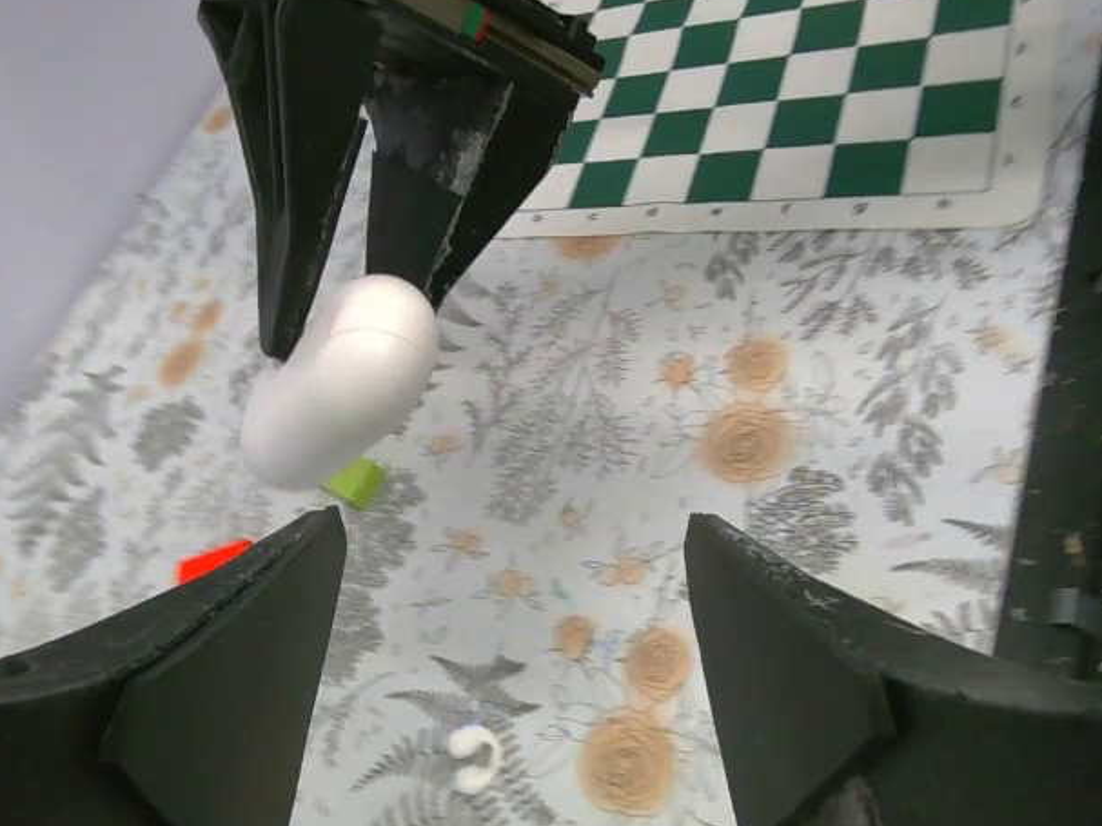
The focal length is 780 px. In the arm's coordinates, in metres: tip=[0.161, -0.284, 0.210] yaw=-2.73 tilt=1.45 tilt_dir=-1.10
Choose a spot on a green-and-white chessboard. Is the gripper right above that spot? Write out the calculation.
Green-and-white chessboard: at (799, 108)
Where the gripper would land: (723, 733)
Error right in the image ≈ 0.088 m
Error up in the image ≈ 0.324 m
Image right, in the arm's axes = (cos(yaw), sin(yaw)) = (cos(-2.73), sin(-2.73)) = (-0.916, -0.400)
Image up, in the arm's axes = (-sin(yaw), cos(yaw)) = (0.400, -0.916)
Move = error right * image right + error up * image up = 0.088 * (-0.916, -0.400) + 0.324 * (0.400, -0.916) = (0.049, -0.332) m
Target = tip + move = (0.161, -0.284) + (0.049, -0.332) = (0.210, -0.616) m
Distance to move = sqrt(0.049^2 + (-0.332)^2) = 0.336 m
Lined up (within 0.02 m)? 0.336 >= 0.02, so no
